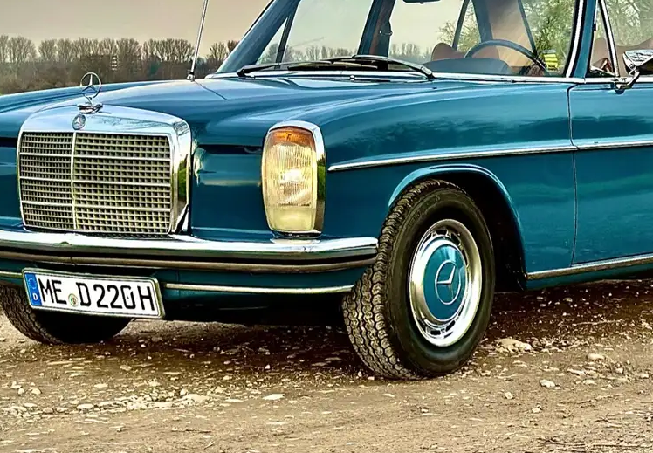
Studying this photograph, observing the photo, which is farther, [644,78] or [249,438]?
[644,78]

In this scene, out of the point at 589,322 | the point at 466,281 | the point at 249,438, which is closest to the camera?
the point at 249,438

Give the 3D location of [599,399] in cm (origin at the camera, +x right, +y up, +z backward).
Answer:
(122, -78, -636)

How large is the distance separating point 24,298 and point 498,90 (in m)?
2.74

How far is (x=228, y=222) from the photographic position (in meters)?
6.23

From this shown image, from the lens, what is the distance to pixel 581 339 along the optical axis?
782 cm

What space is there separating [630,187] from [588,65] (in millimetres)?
674

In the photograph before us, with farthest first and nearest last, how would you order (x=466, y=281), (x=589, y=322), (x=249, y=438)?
(x=589, y=322)
(x=466, y=281)
(x=249, y=438)

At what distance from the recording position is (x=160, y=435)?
579 centimetres

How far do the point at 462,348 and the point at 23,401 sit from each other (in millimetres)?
2010

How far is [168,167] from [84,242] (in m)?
0.55

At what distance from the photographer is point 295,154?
6027 millimetres

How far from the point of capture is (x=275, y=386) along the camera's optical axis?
6692 mm

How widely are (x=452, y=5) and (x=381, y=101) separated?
141 centimetres

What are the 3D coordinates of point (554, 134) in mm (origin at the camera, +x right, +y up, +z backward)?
(1129, 455, -7034)

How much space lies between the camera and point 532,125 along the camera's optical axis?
6955 millimetres

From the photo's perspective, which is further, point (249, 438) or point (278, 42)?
point (278, 42)

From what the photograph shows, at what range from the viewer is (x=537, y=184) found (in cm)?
697

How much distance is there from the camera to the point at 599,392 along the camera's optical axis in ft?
21.3

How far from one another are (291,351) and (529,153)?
1.65 m

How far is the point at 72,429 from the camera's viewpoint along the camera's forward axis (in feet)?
19.5

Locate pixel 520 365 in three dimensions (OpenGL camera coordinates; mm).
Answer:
(966, -693, -7097)

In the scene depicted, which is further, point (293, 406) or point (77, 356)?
point (77, 356)
